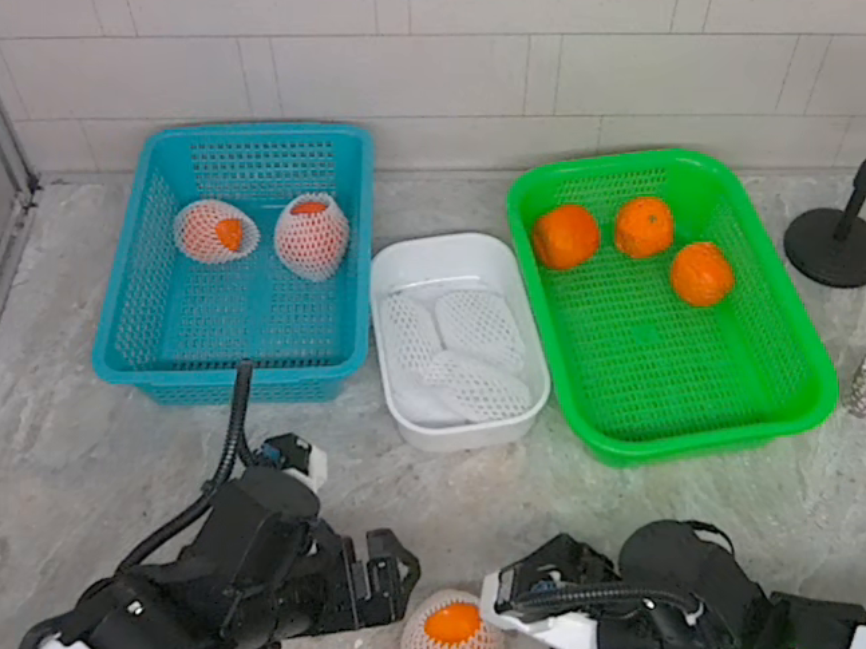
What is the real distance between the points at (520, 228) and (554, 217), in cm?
7.1
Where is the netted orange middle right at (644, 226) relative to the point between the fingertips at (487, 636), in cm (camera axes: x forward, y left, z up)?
33.0, -18.6, 32.8
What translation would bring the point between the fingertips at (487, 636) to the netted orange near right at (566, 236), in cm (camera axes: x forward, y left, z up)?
31.5, -9.8, 31.7
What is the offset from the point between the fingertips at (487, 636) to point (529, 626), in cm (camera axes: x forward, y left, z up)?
-9.9, -2.4, 4.5
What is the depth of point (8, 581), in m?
0.892
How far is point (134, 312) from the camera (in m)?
1.002
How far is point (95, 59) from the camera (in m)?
1.121
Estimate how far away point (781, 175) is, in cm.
122.9
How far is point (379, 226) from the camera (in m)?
1.185
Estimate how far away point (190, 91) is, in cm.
116.5
